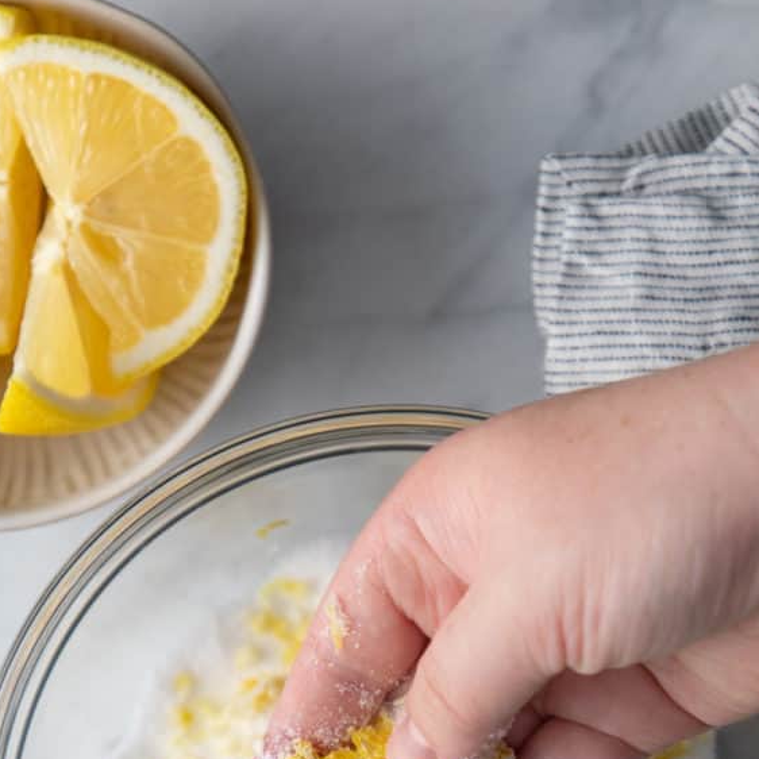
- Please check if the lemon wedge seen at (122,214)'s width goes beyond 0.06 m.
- No.
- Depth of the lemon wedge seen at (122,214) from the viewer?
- That's 449 mm.
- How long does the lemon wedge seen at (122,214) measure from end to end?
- My estimate is 75 mm.
